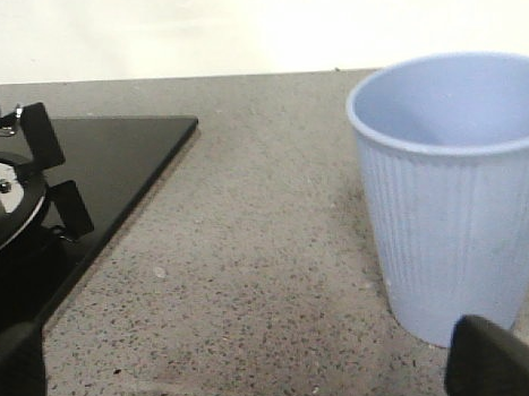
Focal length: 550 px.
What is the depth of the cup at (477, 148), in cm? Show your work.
Physical size ~ 11.4 cm
Edge pixels: (457, 54), (514, 319)
Apparent size = sqrt((514 - 457)**2 + (319 - 54)**2) = 271 px
Distance = focal length * physical size / apparent size = 550 * 11.4 / 271 = 23.1 cm
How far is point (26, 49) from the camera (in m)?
0.603
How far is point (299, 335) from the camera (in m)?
0.263
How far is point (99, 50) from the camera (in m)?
0.581
